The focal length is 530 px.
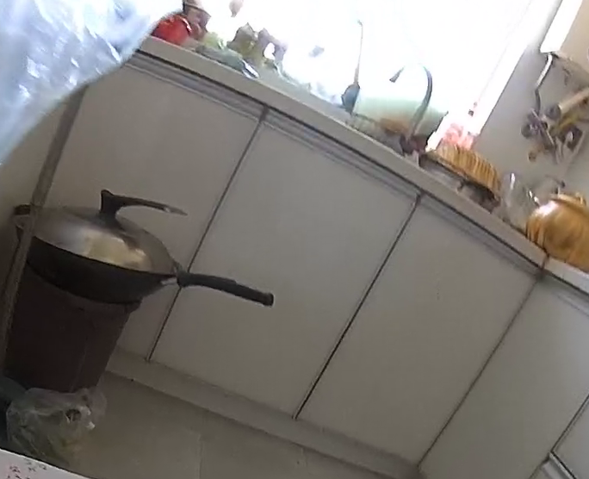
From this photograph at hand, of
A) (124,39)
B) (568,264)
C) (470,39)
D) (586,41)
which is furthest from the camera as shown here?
(470,39)

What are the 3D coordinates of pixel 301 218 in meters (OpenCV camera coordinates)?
(0.016, -0.048, 1.198)

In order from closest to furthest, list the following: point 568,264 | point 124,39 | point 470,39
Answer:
point 124,39 → point 568,264 → point 470,39

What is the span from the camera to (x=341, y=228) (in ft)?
3.989

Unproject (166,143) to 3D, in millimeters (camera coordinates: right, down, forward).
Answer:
(-271, -216, 1123)

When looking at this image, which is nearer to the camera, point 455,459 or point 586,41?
point 455,459

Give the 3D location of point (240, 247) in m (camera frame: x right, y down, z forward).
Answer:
(-0.120, 0.017, 1.193)

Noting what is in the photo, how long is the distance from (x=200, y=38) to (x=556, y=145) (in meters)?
1.289

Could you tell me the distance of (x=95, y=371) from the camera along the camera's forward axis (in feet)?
3.223

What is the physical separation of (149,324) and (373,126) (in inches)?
34.65

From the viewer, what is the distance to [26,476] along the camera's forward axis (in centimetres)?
45.4

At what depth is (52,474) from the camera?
478 mm

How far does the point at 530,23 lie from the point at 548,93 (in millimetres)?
288

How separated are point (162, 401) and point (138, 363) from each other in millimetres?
113

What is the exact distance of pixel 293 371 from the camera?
1.282 m

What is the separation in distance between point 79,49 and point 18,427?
689 mm

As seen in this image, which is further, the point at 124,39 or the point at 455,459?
the point at 455,459

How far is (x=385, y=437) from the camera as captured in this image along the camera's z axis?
4.458ft

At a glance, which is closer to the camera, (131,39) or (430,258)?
(131,39)

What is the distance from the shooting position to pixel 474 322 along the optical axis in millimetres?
1308

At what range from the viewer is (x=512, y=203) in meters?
1.570

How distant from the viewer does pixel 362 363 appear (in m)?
1.297

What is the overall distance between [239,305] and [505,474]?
73.5cm
